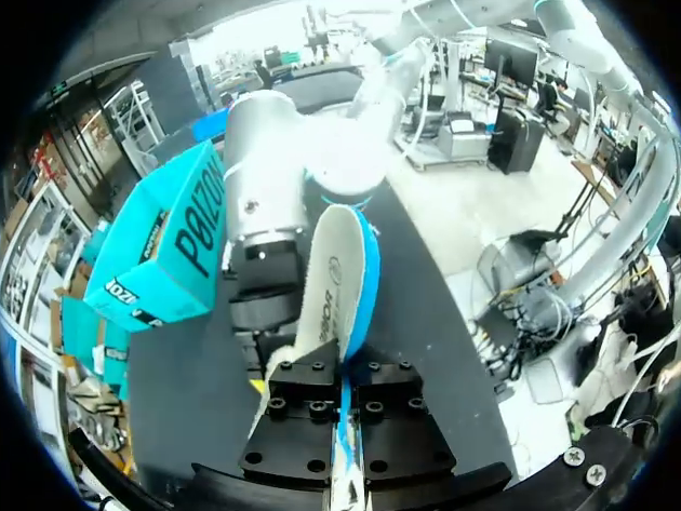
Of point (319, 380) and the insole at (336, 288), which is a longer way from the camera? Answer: The insole at (336, 288)
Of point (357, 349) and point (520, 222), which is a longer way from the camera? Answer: Point (520, 222)
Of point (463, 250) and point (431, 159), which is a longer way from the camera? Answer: Point (431, 159)
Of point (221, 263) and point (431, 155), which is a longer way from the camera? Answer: Point (431, 155)
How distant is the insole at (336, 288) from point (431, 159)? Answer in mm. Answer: 1925 millimetres
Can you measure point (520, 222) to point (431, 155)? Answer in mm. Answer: 926 millimetres
